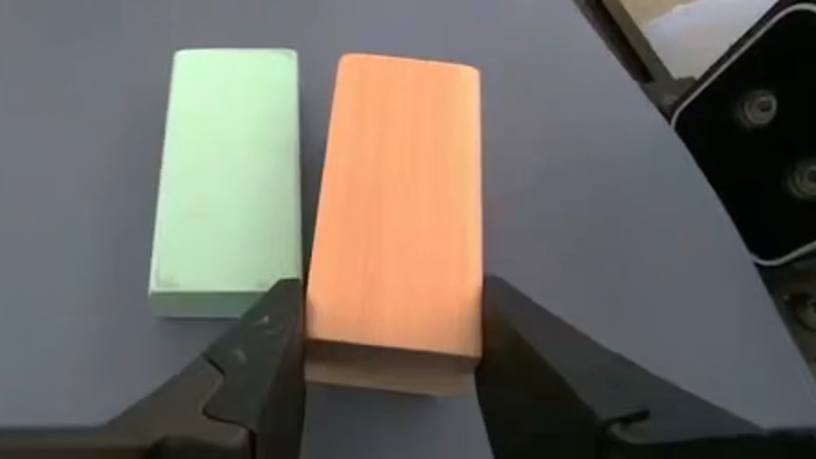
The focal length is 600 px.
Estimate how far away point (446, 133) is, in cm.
11.2
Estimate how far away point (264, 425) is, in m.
0.066
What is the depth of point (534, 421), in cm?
7.7
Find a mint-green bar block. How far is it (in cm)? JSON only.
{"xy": [226, 248], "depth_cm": 10.7}
